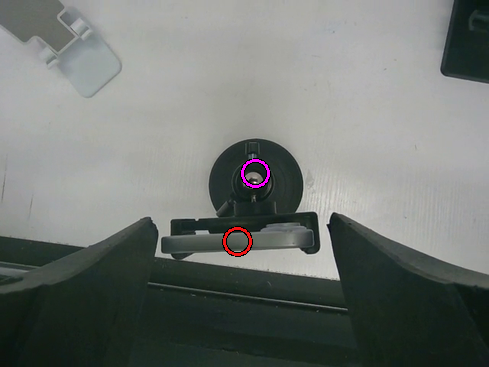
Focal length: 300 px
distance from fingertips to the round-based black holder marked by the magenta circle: 5 centimetres
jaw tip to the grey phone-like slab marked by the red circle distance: 1 centimetre
